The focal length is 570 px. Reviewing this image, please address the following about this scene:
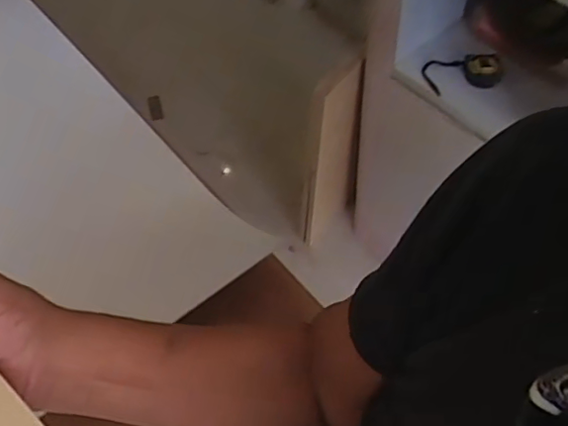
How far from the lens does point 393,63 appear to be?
1265 millimetres

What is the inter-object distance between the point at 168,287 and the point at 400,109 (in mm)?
693

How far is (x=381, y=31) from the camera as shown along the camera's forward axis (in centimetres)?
124.2

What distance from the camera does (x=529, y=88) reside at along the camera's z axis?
113.1 cm

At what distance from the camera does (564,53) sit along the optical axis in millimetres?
1096

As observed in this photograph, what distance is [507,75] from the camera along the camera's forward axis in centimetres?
112.8

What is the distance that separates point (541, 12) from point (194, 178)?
28.04 inches

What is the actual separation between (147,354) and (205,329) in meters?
0.050

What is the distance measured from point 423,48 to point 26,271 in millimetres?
948

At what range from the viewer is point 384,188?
1.703 m

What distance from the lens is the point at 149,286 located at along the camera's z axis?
1.156m

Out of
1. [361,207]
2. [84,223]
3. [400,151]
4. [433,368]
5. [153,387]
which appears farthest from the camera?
[361,207]

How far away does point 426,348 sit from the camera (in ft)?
0.972

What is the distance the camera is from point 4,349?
1.102 feet

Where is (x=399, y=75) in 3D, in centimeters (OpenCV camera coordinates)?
(25.2, -30.0, 125.5)

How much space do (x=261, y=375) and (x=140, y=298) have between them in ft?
2.705

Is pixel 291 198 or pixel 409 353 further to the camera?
pixel 291 198

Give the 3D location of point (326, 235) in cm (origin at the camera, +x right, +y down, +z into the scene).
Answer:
(13.5, 7.1, 184.1)

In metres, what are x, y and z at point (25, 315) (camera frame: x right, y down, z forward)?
(-0.154, 0.061, 0.342)

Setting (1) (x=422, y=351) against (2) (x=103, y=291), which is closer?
(1) (x=422, y=351)

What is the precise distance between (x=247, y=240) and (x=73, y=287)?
355 mm

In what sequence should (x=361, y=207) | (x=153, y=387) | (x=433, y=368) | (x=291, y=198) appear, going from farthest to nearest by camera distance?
(x=291, y=198) → (x=361, y=207) → (x=153, y=387) → (x=433, y=368)

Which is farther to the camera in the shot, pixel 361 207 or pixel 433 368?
pixel 361 207
